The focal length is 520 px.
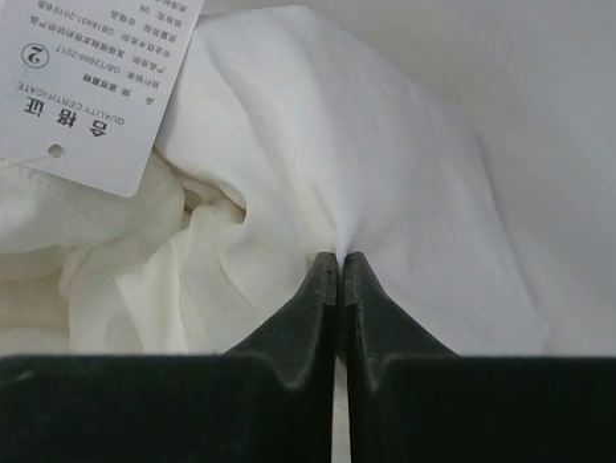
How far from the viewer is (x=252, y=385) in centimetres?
3.4

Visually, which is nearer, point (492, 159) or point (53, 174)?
point (53, 174)

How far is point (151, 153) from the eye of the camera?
17.8cm

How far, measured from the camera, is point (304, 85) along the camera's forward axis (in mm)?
157

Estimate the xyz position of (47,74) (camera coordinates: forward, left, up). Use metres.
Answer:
(0.150, 0.074, 0.044)

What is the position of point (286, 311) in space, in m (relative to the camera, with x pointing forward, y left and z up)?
(0.100, 0.004, -0.015)

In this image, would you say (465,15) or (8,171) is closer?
(8,171)

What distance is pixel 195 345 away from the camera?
174 mm

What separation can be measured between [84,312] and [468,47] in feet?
0.823

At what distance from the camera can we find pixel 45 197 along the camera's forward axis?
0.156m

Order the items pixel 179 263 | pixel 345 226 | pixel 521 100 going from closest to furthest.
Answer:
1. pixel 345 226
2. pixel 179 263
3. pixel 521 100

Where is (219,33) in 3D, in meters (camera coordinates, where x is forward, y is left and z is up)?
(0.162, 0.028, 0.062)

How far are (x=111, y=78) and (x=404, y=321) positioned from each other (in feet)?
0.376

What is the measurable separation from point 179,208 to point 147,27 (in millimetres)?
69

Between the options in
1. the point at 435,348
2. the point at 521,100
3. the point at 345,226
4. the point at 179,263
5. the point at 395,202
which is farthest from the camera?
the point at 521,100

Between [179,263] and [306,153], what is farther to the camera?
[179,263]

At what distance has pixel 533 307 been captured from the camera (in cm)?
29.9

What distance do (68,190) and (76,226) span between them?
1.5 cm

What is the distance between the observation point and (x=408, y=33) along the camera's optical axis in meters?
0.309

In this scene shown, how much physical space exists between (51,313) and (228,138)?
11.5 centimetres

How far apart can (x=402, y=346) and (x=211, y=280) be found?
10.6cm

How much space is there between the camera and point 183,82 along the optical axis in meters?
0.161

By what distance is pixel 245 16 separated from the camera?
0.540 ft
